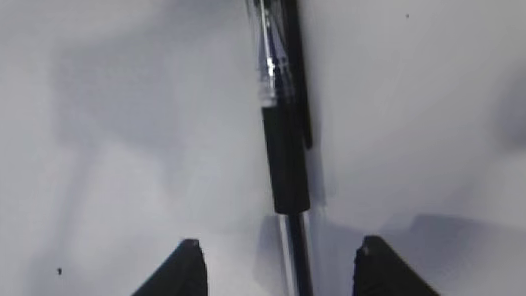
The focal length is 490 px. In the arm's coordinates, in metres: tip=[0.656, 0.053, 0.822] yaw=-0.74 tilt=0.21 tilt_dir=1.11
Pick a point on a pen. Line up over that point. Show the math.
Pen: pixel (286, 153)
Going straight down, the gripper lands at: (280, 223)
Offset right in the picture ~ 0.002 m
Offset up in the picture ~ 0.022 m
Picture right, in the arm's axes = (cos(yaw), sin(yaw)) = (cos(-0.74), sin(-0.74)) = (0.738, -0.674)
Picture up, in the arm's axes = (-sin(yaw), cos(yaw)) = (0.674, 0.738)
Move = offset right * picture right + offset up * picture up = 0.002 * (0.738, -0.674) + 0.022 * (0.674, 0.738) = (0.016, 0.015) m
Goal = tip + move = (0.656, 0.053) + (0.016, 0.015) = (0.672, 0.068) m
Length of the move = sqrt(0.016**2 + 0.015**2) = 0.022 m
Lined up already (within 0.02 m)? 0.022 >= 0.02, so no
